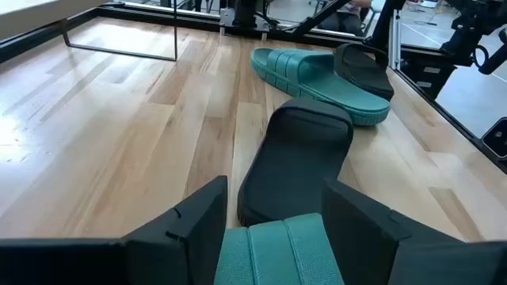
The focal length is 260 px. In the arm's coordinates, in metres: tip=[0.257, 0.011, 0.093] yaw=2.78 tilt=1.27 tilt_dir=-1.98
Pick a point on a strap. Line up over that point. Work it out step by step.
Strap: pixel (276, 249)
Going straight down, the gripper lands at: (260, 261)
Gap right in the picture ≈ 0.009 m
Gap up in the picture ≈ 0.007 m
Picture right, in the arm's axes = (cos(yaw), sin(yaw)) = (cos(2.78), sin(2.78)) = (-0.935, 0.354)
Picture up, in the arm's axes = (-sin(yaw), cos(yaw)) = (-0.354, -0.935)
Move = gap right * picture right + gap up * picture up = 0.009 * (-0.935, 0.354) + 0.007 * (-0.354, -0.935) = (-0.011, -0.003) m
New position = tip + move = (0.257, 0.011) + (-0.011, -0.003) = (0.246, 0.008) m
Distance to move = sqrt((-0.011)^2 + (-0.003)^2) = 0.011 m
Already lined up (within 0.02 m)? 0.011 < 0.02, so yes
